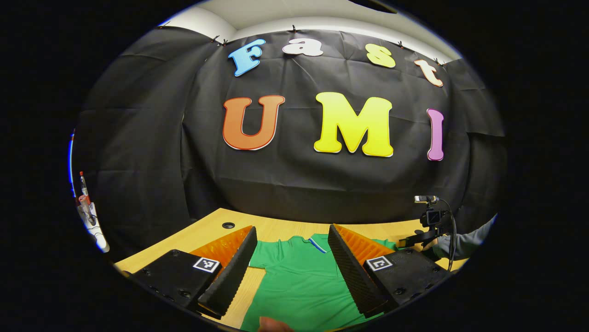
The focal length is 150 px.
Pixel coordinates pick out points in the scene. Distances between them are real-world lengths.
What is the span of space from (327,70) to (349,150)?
0.455m

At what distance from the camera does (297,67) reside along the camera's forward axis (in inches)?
22.45

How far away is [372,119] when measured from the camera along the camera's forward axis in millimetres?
510

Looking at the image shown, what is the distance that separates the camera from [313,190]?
56.4 cm

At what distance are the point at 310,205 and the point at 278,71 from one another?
737mm

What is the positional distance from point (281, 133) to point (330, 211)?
1.357 feet

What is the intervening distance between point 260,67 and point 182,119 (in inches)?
21.06

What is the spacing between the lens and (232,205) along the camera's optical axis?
2.106 ft

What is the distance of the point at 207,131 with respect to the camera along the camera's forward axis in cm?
62.3

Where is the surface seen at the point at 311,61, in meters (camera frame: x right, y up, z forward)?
(0.094, 0.625, 0.556)

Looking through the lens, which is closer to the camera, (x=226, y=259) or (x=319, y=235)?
(x=226, y=259)

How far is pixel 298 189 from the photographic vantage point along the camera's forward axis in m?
0.573

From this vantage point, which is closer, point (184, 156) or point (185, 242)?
point (185, 242)

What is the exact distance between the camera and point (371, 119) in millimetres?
511

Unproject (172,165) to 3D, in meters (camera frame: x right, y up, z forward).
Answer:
(-0.620, 0.019, 0.567)

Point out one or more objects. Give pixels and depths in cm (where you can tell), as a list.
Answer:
- collar (317, 244): 41.1 cm
- grey sleeve (464, 244)

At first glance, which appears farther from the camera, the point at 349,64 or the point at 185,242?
the point at 349,64

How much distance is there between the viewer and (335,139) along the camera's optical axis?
21.37 inches
